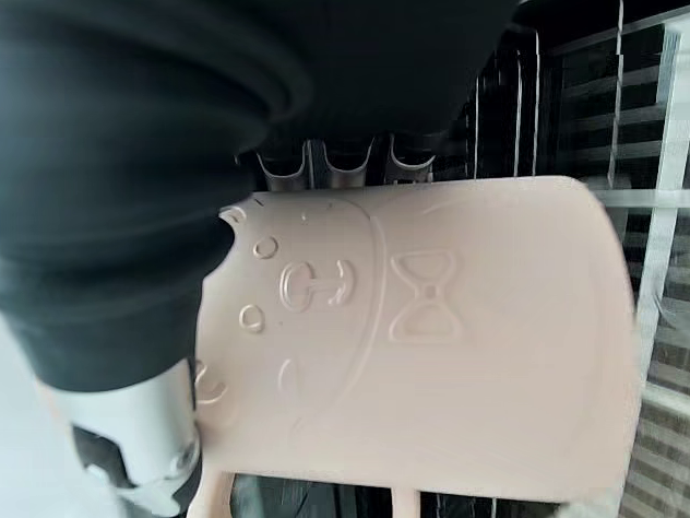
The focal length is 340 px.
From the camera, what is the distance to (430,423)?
0.257ft

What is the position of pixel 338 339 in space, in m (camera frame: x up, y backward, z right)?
(-0.020, -0.085, -0.002)

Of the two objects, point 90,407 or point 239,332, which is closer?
point 90,407

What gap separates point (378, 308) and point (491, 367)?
3.0 centimetres

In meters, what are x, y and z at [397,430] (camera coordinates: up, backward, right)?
(-0.040, -0.079, 0.012)

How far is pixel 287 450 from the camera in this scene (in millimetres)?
85

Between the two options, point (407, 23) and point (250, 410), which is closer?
point (407, 23)

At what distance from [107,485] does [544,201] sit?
115 millimetres

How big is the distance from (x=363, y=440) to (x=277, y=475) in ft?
0.120

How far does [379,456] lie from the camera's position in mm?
83

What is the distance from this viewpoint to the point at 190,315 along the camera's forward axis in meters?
0.066

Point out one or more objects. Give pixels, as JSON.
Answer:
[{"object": "mug", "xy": [431, 327]}]

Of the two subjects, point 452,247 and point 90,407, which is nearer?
point 90,407

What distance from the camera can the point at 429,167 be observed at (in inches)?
5.06

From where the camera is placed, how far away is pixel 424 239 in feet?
0.278

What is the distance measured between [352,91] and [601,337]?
0.244 ft

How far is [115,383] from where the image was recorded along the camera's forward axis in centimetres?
5.9

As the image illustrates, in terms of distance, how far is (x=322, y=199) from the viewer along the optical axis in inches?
3.71
